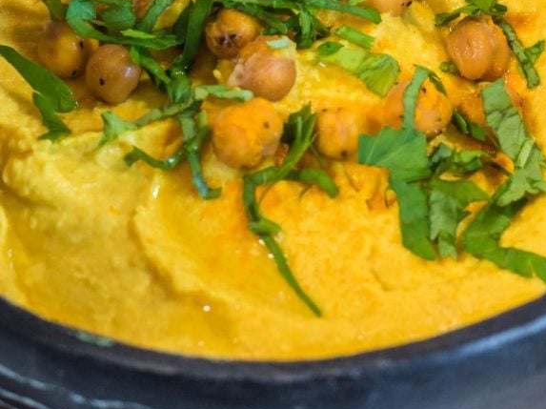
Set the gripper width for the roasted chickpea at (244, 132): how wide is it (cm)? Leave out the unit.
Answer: 1.1
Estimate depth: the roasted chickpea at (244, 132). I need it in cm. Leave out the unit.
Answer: 25.0
